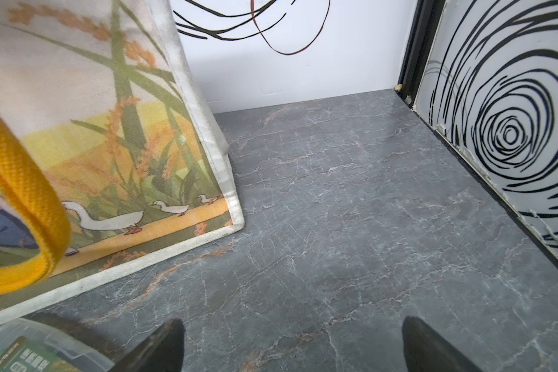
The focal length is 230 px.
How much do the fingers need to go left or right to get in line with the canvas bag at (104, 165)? Left: 13.6 cm
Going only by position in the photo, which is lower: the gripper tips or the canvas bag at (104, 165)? The gripper tips
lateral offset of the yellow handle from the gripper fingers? Left: 13.2 cm
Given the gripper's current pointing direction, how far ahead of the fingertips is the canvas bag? 9.0 cm
